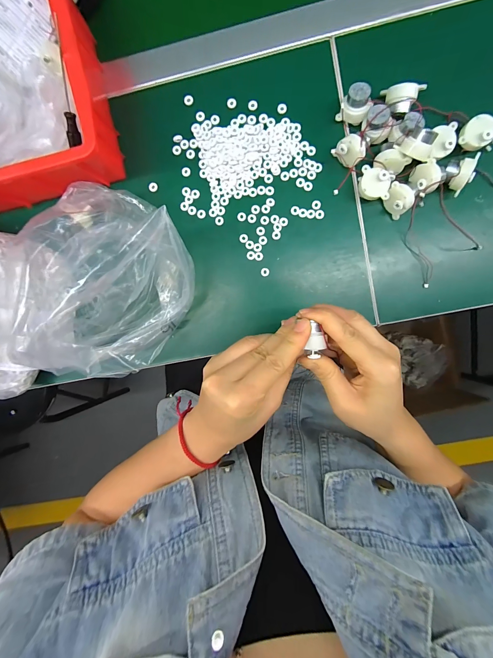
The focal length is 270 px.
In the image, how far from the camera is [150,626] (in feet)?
0.605

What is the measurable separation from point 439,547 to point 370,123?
0.398m

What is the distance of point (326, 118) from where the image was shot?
0.312 m

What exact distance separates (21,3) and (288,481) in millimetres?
544

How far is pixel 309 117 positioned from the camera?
0.314 m

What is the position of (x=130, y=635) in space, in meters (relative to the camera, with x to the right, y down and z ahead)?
(-0.072, 0.191, 0.181)

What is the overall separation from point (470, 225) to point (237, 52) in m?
0.354

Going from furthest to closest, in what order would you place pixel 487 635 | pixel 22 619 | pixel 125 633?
pixel 22 619
pixel 125 633
pixel 487 635

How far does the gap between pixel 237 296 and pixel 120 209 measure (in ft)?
0.615

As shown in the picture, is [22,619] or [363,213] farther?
[363,213]

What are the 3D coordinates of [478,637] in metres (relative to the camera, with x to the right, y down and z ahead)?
(0.122, 0.161, 0.148)

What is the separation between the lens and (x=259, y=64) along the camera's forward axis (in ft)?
1.016

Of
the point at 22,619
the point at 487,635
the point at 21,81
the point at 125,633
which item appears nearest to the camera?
the point at 487,635

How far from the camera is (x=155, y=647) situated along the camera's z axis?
17.9 centimetres

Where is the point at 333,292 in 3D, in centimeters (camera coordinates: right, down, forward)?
(11.4, -4.9, 34.7)

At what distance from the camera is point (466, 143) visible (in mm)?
286

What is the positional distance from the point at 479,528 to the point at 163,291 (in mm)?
380

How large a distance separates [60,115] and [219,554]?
44.2cm

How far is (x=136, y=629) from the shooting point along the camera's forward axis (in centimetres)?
18.3

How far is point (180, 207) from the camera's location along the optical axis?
13.33 inches

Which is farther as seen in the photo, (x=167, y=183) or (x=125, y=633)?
(x=167, y=183)

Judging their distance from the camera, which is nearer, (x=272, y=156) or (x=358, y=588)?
(x=358, y=588)

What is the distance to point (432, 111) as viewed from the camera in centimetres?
30.5
